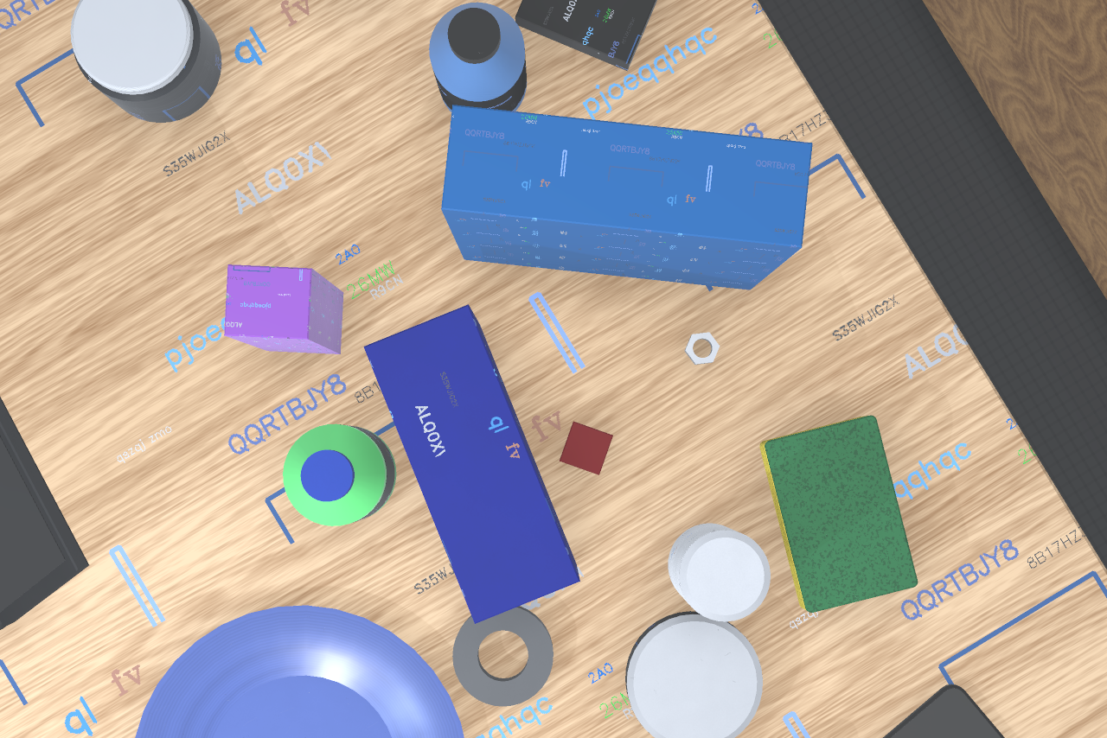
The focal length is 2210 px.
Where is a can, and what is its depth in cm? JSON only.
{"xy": [694, 678], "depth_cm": 137.5}
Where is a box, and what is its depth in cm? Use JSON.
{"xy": [473, 463], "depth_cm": 121.9}
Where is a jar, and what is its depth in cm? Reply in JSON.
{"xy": [147, 55], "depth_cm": 131.3}
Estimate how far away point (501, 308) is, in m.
1.419
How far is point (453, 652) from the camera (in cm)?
139.2
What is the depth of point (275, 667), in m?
1.403
